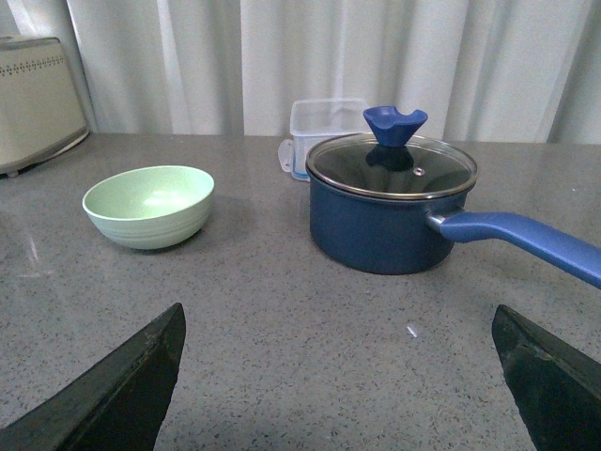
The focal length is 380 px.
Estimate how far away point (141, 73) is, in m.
0.726
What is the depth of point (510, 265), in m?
0.377
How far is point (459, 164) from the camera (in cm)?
36.4
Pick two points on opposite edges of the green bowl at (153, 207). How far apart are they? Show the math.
Real size ≈ 12.6 cm
Edges: (83, 207), (211, 207)
Size in the image = 211 − 83 = 128 px
